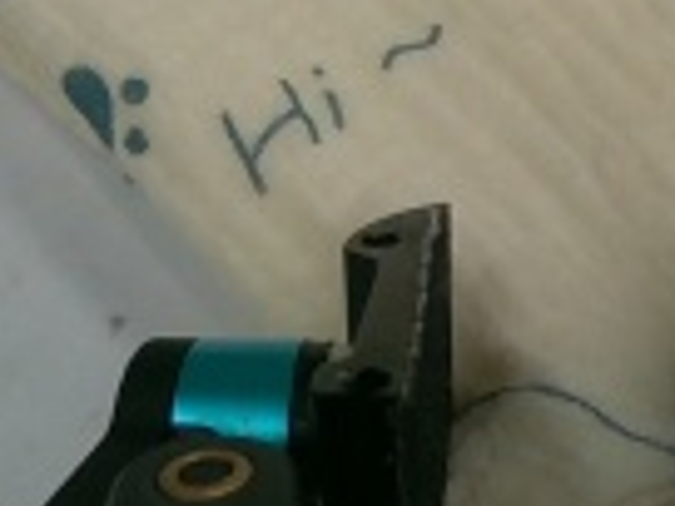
What distance is the surface at (622, 81) from the camera at in cm? Digits only.
9.9
What's the depth to the surface at (513, 265) in cm? Digits only.
9.7
Out of the surface at (106, 379) and the surface at (454, 285), which is closer in?
surface at (454, 285)
what is distance between the surface at (513, 265) and the surface at (106, 379)
Give it in cm. Digits only.
5.3
From the camera, how far is the surface at (518, 190) in cm? Digits only.
10.0
Estimate how far from the lens the surface at (409, 225) is. Give it in cm. Digits only.
8.9
Distance of the surface at (2, 458) from the lens in cm? Digits only.
12.5
